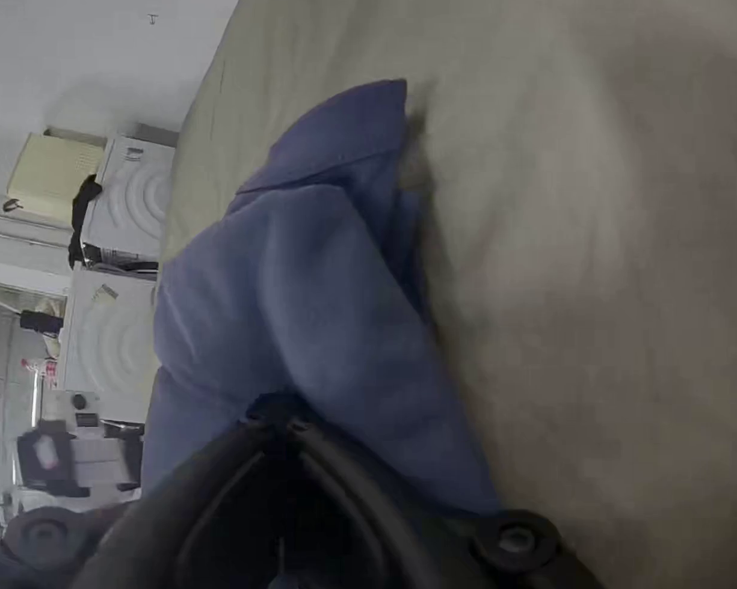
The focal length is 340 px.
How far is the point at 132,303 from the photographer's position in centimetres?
105.6

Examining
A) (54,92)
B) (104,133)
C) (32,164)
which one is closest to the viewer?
(54,92)

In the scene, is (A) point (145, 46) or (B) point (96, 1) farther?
(A) point (145, 46)

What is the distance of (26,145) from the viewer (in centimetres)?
92.8

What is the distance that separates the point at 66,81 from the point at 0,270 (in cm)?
146.1

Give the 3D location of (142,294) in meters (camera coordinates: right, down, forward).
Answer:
(-0.840, 0.019, 1.089)

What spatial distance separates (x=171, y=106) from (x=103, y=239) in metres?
0.68

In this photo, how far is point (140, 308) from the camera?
42.27 inches

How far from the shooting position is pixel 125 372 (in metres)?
0.99

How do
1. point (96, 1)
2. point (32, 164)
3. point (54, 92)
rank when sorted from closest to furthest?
point (96, 1)
point (54, 92)
point (32, 164)

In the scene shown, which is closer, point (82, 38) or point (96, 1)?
point (96, 1)

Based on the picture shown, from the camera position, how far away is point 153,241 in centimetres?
114.5

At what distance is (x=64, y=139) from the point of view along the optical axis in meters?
1.07

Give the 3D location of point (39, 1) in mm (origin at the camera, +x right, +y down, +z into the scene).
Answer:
(-1053, -988, 446)

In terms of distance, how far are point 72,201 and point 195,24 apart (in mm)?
923

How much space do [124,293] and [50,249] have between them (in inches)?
44.41

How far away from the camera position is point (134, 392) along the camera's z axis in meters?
1.00

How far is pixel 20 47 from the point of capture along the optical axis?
0.57 m

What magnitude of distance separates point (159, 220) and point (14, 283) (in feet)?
5.79

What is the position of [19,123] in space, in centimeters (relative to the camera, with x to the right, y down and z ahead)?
(-173.1, -83.9, 92.2)

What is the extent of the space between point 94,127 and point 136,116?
0.28 meters

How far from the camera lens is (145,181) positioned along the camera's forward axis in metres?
1.16

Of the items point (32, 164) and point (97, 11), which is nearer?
point (97, 11)
